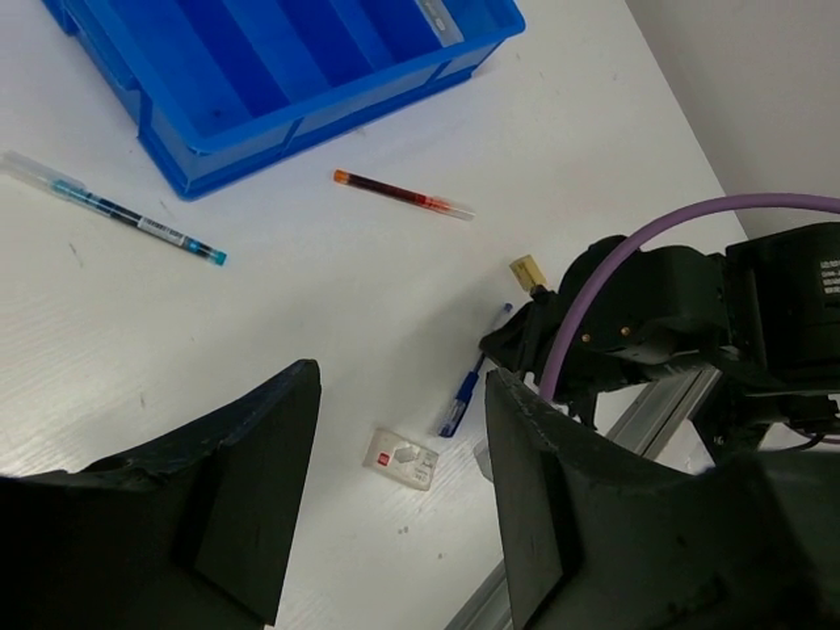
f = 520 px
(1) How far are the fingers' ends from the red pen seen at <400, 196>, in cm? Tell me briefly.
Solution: Roughly 33.7cm.
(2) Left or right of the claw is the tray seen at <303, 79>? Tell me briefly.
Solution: That's left.
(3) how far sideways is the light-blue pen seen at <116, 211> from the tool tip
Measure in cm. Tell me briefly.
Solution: My estimate is 19.6cm left.
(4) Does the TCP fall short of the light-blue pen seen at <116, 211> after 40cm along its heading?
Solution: no
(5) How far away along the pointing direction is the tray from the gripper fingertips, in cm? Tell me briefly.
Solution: 35.0cm more.
